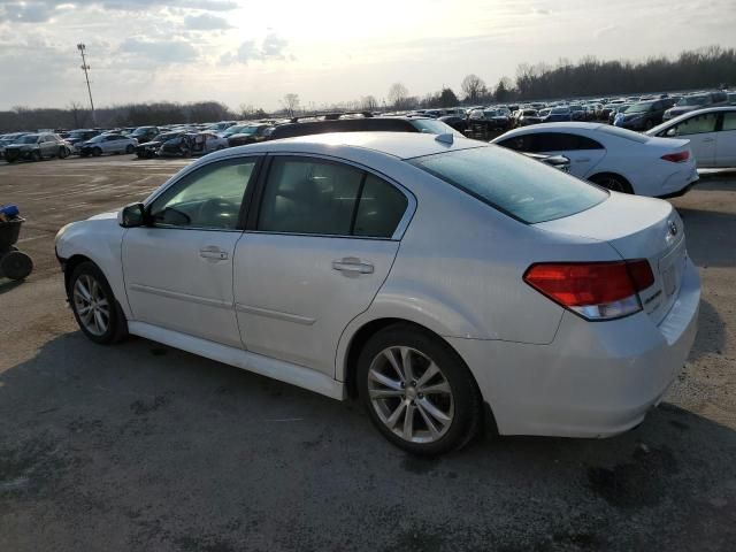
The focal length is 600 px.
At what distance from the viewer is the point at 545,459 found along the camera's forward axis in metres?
3.09

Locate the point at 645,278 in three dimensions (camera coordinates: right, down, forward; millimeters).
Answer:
(1242, 13, 2670)

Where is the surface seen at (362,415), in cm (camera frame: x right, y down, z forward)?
(-3, 86, 367)

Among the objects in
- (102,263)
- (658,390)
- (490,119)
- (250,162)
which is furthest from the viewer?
(490,119)

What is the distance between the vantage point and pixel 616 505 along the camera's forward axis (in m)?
2.70

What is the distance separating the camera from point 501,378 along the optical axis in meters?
2.73

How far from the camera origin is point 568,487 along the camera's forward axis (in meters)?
2.86

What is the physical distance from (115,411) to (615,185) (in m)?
7.81

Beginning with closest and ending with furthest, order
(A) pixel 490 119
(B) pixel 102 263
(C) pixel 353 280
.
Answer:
(C) pixel 353 280
(B) pixel 102 263
(A) pixel 490 119

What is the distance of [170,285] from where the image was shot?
4105 mm

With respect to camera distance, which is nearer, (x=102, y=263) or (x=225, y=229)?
(x=225, y=229)

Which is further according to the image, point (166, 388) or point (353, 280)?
point (166, 388)

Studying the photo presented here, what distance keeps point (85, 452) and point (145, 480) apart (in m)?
0.55

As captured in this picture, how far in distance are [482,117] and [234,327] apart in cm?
3849

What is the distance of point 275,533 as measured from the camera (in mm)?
2680

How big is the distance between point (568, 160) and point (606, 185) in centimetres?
81

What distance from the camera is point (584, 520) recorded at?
2.62m

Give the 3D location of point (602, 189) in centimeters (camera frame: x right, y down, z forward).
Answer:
(150, -55, 382)

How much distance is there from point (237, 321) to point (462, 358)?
1.56 m

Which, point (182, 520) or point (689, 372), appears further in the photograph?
point (689, 372)

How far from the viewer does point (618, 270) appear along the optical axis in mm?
2553

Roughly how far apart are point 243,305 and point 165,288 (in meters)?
0.85

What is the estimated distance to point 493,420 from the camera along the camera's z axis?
9.32 ft
